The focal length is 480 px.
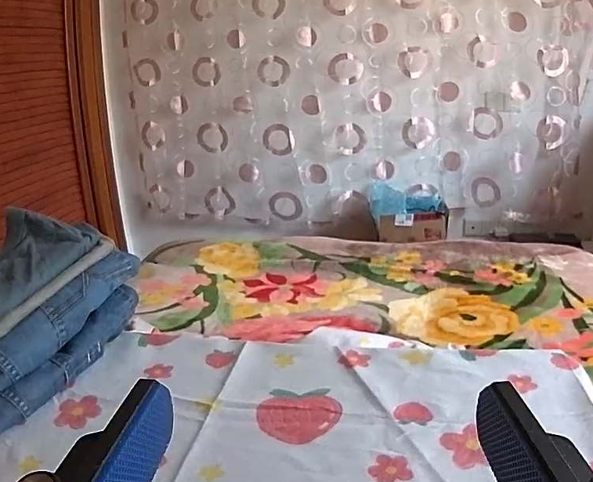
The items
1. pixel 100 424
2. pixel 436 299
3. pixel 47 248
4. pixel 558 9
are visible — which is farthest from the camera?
pixel 558 9

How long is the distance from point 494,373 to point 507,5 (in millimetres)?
1899

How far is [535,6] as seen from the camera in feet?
5.715

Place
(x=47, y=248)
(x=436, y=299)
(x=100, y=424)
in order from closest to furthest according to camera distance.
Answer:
1. (x=100, y=424)
2. (x=47, y=248)
3. (x=436, y=299)

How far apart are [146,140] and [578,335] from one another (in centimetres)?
207.8

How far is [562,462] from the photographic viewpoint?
0.245ft

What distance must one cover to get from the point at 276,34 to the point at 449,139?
0.899 metres

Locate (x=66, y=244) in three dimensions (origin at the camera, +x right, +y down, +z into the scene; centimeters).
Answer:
(-28.3, 0.2, 54.9)

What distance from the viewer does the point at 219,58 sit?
2.122m

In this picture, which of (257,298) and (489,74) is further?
(489,74)

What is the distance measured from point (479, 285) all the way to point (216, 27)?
1636mm

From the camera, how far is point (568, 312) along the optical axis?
106.7 centimetres

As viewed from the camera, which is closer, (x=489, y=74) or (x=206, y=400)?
(x=206, y=400)

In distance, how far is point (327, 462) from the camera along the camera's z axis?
0.352m

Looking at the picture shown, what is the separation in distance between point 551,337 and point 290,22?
169.2cm

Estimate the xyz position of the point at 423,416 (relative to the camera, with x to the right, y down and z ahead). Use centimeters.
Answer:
(10.9, 15.2, 39.2)

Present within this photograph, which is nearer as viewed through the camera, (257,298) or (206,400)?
(206,400)

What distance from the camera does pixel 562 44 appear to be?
1.762m

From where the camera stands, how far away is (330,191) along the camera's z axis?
2228mm

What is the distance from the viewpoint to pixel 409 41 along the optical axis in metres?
1.937

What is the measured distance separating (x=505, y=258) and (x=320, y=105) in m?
1.116

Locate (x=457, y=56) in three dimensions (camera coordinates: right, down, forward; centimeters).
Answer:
(68.1, -80.7, 191.1)

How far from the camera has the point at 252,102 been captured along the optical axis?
2163 mm
